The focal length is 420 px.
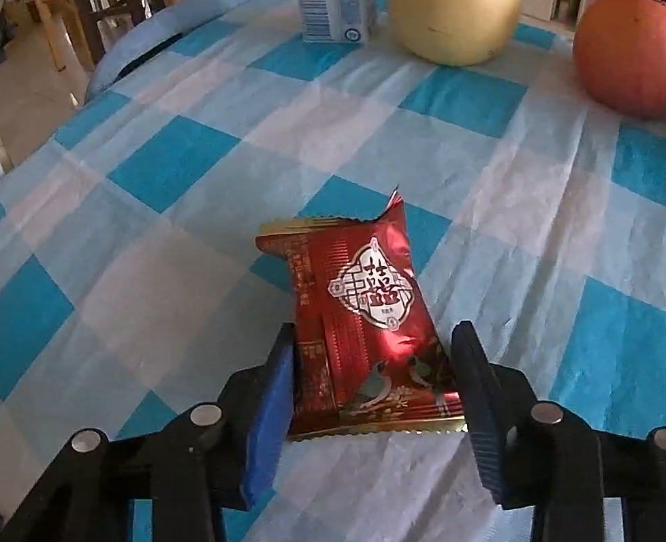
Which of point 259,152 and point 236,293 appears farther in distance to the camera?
point 259,152

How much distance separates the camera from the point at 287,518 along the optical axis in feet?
0.338

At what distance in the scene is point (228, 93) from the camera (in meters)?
0.224

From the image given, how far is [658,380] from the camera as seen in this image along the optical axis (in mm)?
104

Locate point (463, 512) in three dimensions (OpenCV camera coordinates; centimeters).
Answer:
(3.3, 6.7, 9.7)

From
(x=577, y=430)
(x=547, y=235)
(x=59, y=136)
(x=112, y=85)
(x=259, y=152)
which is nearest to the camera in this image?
(x=577, y=430)

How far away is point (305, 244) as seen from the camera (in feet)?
0.393

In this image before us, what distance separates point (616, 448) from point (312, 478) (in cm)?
7.9

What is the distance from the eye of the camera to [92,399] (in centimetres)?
12.9

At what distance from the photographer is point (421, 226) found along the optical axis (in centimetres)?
15.3

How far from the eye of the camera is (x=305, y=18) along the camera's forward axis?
0.774 ft

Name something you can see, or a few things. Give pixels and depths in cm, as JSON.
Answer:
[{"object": "red apple", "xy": [632, 54], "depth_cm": 14.6}, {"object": "blue-and-white checked tablecloth", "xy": [618, 344], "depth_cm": 11.5}, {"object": "red snack wrapper", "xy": [370, 317], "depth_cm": 11.0}]

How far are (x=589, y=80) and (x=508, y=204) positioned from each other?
104 mm

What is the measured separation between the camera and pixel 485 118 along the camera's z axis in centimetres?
18.5

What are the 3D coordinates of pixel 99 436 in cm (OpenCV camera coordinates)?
(-4.8, 3.4, 7.1)

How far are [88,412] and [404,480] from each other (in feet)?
0.356

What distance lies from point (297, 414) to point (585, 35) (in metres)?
0.225

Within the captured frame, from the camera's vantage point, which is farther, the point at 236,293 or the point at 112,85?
the point at 112,85
